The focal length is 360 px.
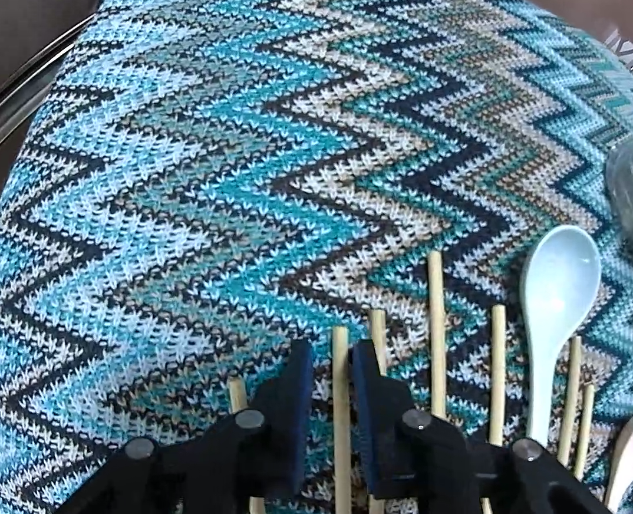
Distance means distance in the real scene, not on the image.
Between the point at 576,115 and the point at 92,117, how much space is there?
28.8 centimetres

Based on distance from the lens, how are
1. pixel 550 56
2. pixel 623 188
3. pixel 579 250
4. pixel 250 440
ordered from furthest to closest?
pixel 550 56
pixel 623 188
pixel 579 250
pixel 250 440

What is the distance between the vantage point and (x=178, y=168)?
137 millimetres

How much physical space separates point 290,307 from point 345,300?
21 mm

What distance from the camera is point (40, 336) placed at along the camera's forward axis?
111 millimetres

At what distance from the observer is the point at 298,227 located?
138mm

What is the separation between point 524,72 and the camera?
185mm

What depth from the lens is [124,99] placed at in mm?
140

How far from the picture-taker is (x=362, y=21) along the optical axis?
0.17 meters

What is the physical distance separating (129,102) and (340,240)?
4.55 inches

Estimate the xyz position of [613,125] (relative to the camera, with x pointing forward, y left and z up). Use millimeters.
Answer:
(196, -229, 103)

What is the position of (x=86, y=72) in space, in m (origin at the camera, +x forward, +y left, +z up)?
(0.141, 0.120, 0.094)

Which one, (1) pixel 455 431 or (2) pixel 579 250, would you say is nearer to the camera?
(1) pixel 455 431

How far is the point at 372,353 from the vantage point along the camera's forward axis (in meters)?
0.11

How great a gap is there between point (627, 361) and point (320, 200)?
0.20m

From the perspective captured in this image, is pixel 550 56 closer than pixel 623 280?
No

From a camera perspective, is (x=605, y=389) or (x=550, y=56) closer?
(x=605, y=389)

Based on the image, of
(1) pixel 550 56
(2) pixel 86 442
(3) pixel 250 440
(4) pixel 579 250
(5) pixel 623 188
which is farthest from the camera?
(1) pixel 550 56

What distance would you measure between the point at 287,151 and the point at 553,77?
7.84 inches

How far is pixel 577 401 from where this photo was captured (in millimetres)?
137

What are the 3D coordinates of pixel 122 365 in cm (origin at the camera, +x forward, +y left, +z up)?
(11.5, 7.1, -4.0)

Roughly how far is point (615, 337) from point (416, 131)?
0.532 feet

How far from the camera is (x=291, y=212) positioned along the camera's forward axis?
5.48 inches
